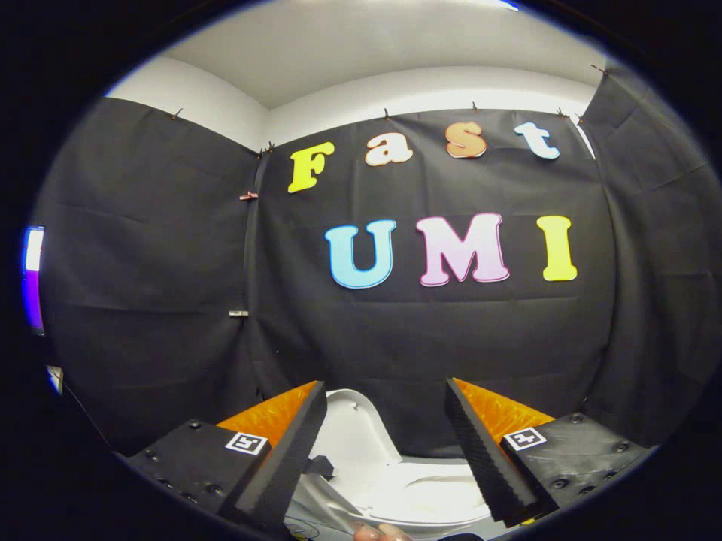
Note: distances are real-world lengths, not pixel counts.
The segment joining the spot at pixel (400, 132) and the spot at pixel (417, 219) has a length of 25in.
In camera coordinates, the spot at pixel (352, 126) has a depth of 49in.
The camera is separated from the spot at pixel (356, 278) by 39in.
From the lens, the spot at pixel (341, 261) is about 41in away.
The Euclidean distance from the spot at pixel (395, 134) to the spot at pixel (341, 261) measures 33in.
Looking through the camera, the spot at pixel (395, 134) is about 44in away.
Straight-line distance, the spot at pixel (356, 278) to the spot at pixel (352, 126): 42in.
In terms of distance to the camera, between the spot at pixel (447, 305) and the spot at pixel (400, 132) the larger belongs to the spot at pixel (400, 132).
